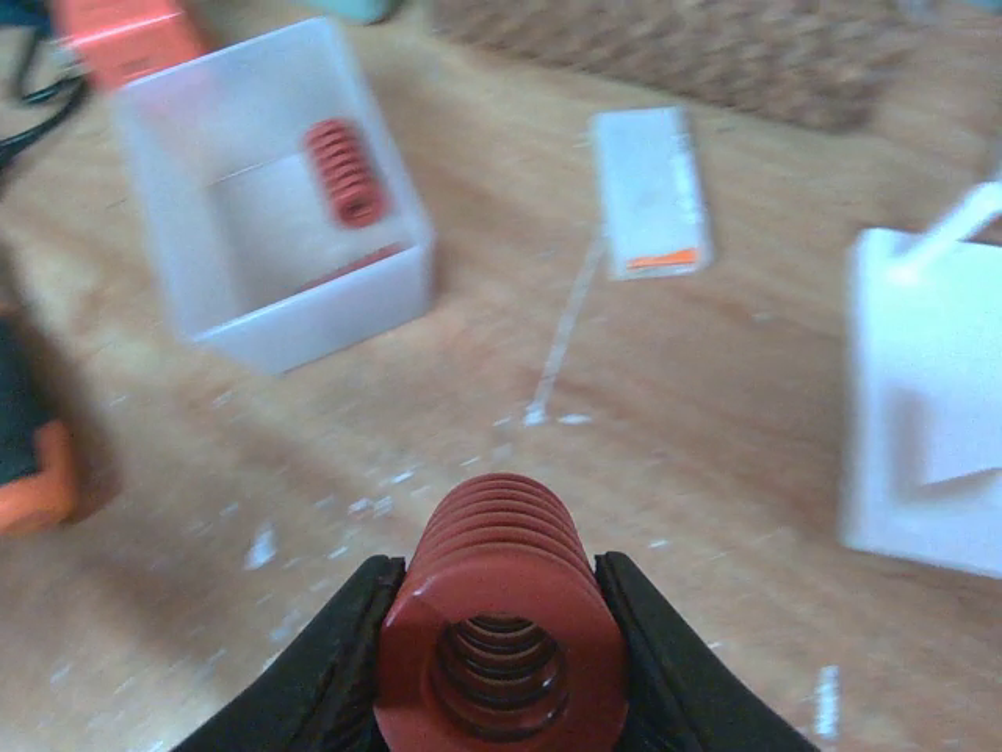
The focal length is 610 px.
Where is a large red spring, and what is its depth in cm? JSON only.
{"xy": [503, 654], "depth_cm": 8.9}
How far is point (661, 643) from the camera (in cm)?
6.4
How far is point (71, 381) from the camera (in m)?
0.313
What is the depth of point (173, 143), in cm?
31.2
